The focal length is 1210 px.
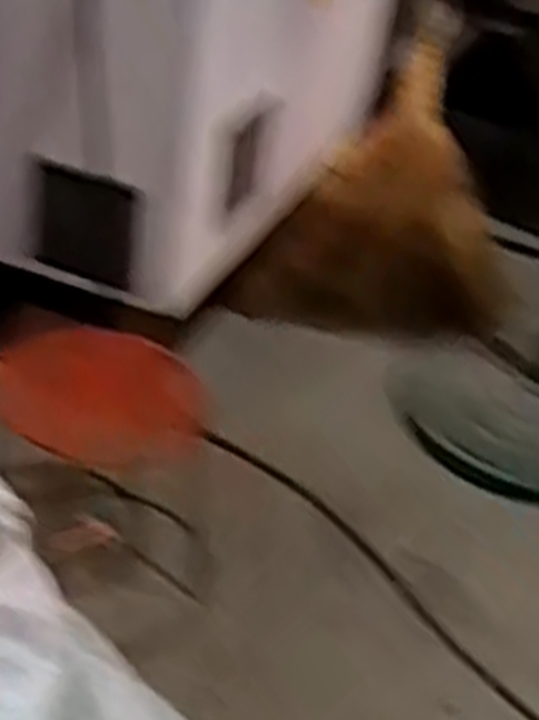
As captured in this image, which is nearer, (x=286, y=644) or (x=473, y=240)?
(x=286, y=644)

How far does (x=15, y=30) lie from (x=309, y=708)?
832 mm

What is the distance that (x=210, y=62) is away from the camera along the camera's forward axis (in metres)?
1.36

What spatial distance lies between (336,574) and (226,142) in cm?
52.1

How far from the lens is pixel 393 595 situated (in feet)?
4.28

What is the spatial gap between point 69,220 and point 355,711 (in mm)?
674

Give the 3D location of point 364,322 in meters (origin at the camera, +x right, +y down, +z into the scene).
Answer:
(0.147, -0.057, 1.866)

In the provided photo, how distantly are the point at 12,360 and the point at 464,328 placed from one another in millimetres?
797

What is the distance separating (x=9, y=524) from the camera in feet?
2.58

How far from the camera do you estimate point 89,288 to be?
1515mm

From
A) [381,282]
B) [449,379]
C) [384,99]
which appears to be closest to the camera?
[449,379]

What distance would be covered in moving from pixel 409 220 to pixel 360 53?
27.5 centimetres

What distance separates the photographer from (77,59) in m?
1.37

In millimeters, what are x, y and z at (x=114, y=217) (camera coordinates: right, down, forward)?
(-189, -174, 1478)

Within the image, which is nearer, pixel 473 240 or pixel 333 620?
pixel 333 620

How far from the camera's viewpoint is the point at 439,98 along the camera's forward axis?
2.04 metres

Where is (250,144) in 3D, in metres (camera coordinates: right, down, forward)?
(-0.025, -0.283, 1.596)

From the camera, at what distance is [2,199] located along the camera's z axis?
1.47 meters

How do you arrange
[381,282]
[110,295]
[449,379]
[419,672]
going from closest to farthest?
[419,672]
[110,295]
[449,379]
[381,282]

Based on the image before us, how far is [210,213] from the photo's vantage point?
145.3cm

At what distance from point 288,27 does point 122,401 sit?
0.53m

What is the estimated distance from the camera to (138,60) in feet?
4.48

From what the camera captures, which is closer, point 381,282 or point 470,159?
point 381,282
